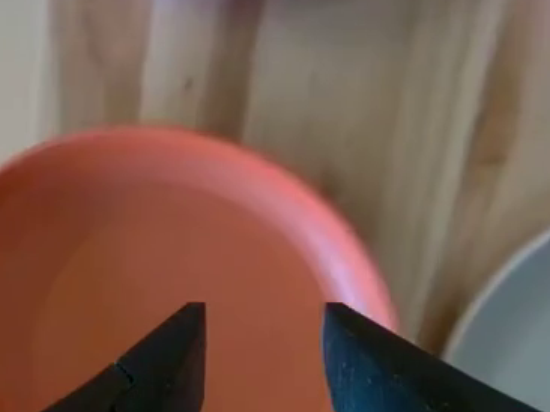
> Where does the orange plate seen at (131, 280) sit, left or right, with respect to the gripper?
left
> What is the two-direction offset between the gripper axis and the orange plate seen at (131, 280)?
left 5.2 centimetres, down 3.5 centimetres
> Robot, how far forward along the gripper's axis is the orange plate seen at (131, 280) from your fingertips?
10.1 centimetres
